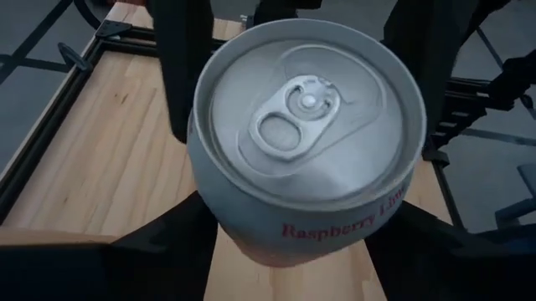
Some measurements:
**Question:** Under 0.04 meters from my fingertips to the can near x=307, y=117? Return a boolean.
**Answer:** False

